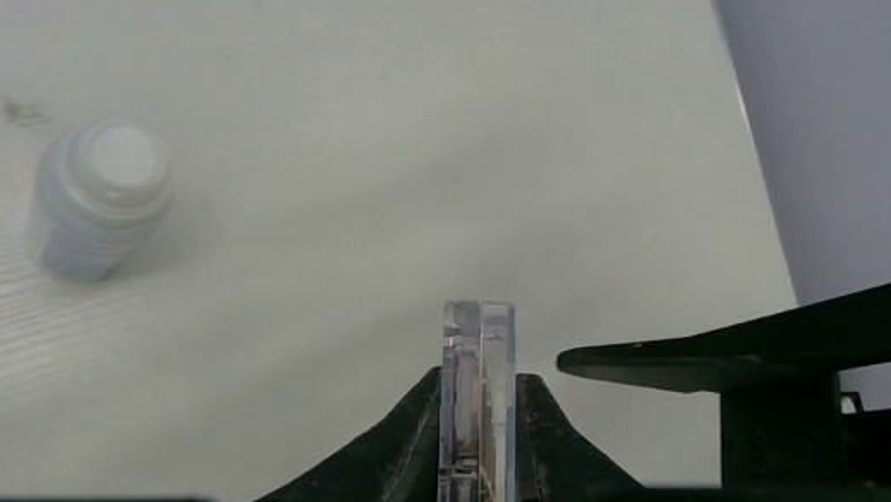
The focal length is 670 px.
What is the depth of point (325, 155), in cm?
40.7
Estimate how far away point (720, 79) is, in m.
0.68
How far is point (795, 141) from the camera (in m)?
0.73
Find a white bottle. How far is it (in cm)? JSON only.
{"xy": [100, 184], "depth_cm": 20.3}
